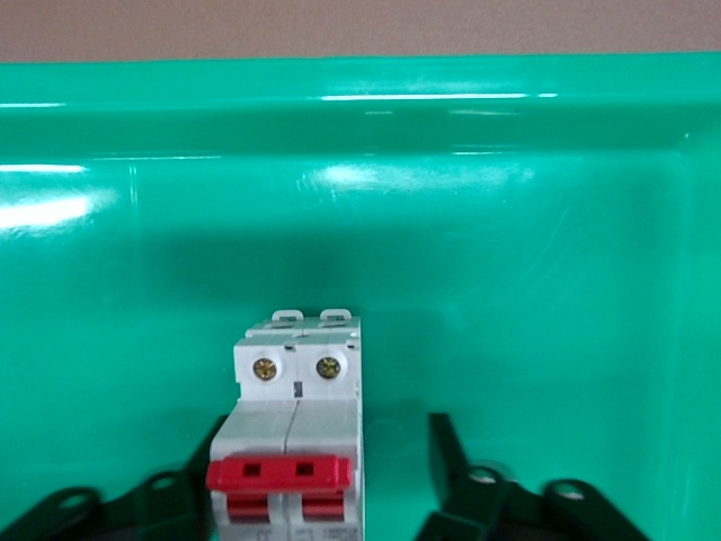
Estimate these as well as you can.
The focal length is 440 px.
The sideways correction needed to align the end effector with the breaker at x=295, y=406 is 9 millimetres left.
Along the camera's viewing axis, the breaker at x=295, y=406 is 123 millimetres out.
